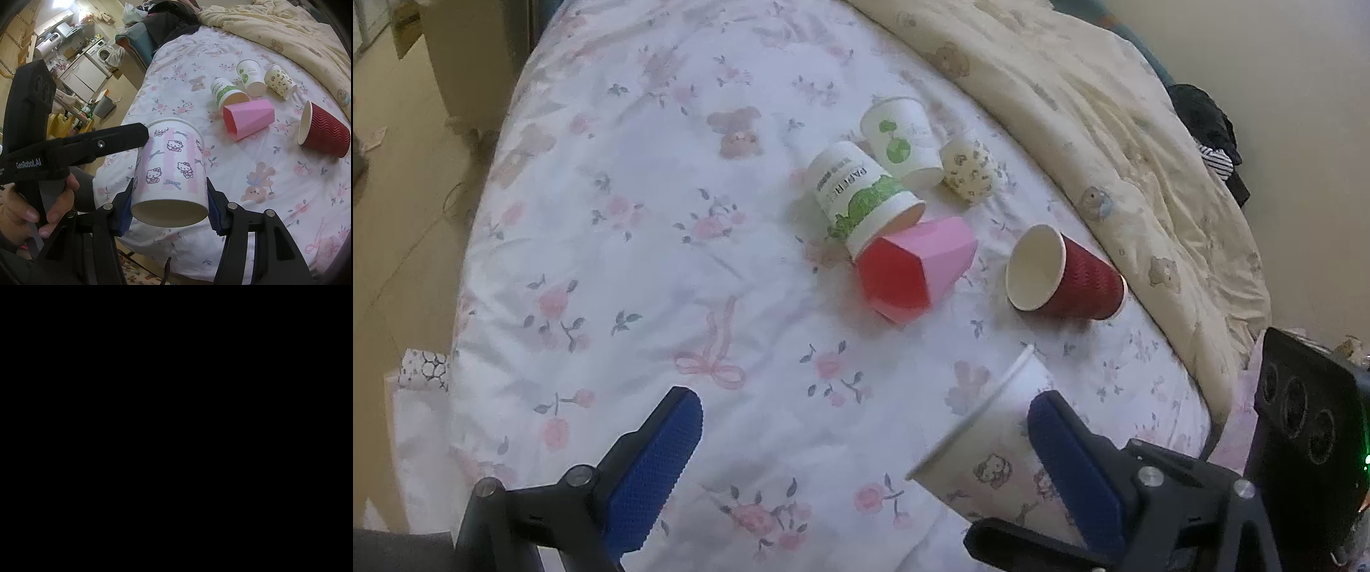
(1) Less than 20 centimeters from the camera: is that where the Hello Kitty cup located at <171, 173> is? Answer yes or no.
Solution: yes
(2) For this image, determine the depth of the bed located at <252, 175>.
Solution: 19.9 centimeters
(3) Could you estimate how far the spot at pixel <119, 79> is from the camera?
Solution: 195.6 centimeters
(4) How far back from the lens is the spot at pixel <123, 254>?
Solution: 28.4 centimeters
(5) Could you tell me how far apart the bed located at <252, 175> and the Hello Kitty cup located at <171, 173> really are?
Solution: 18.5 centimeters
(6) Where along the depth axis is the spot at pixel <171, 156>, counting from the camera?
Solution: 9.3 centimeters
(7) Distance of the spot at pixel <191, 247> from the lens?
Solution: 17.3 centimeters
(8) Please tell me the depth of the spot at pixel <78, 47> as seen from the camera.
Solution: 178.2 centimeters
